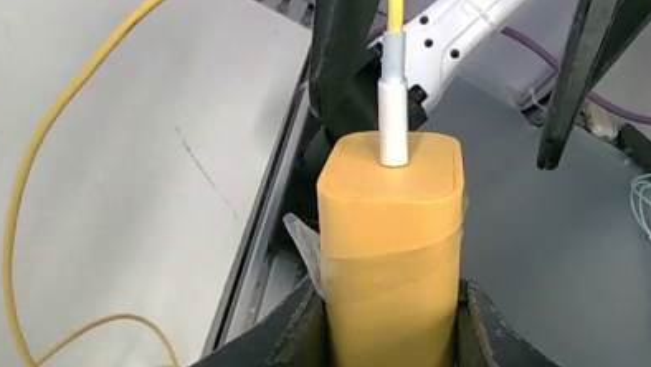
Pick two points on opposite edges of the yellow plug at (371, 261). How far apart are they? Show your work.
Real size ≈ 2.7 cm
Opposite edges: (321, 261), (458, 261)
Size in pixels = 458 − 321 = 137 px
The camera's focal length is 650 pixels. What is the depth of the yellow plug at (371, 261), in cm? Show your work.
Depth = focal length × real size ÷ size in pixels = 650 × 2.7 ÷ 137 = 12.8 cm
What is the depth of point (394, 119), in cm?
12.8
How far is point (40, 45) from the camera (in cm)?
53.6
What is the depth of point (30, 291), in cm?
43.2
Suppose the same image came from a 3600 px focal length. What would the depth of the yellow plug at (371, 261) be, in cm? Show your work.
Depth = focal length × real size ÷ size in pixels = 3600 × 2.7 ÷ 137 = 70.9 cm
